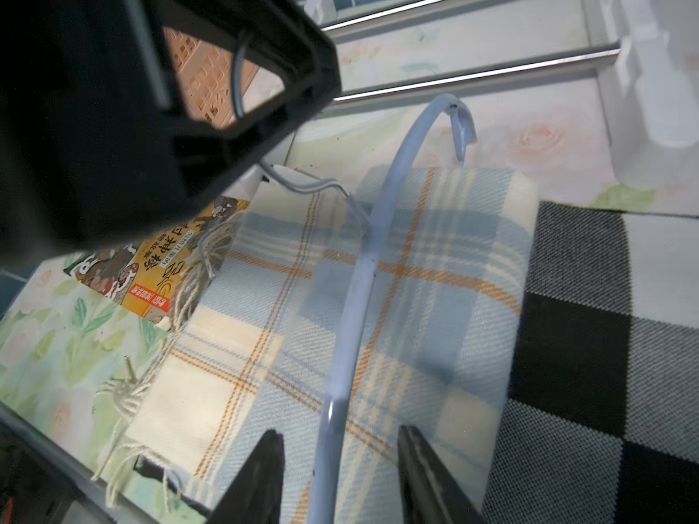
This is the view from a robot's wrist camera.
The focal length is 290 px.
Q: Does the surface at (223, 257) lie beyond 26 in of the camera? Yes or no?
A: no
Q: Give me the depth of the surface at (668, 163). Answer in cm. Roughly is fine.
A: Estimated at 23 cm.
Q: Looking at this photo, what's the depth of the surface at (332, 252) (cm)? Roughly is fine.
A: The camera is 27 cm from the surface at (332, 252).
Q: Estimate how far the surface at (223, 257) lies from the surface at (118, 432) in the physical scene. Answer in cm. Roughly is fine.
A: Roughly 19 cm.
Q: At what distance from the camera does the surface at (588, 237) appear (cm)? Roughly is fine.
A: Depth: 24 cm.
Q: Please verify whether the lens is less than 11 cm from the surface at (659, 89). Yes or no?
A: no
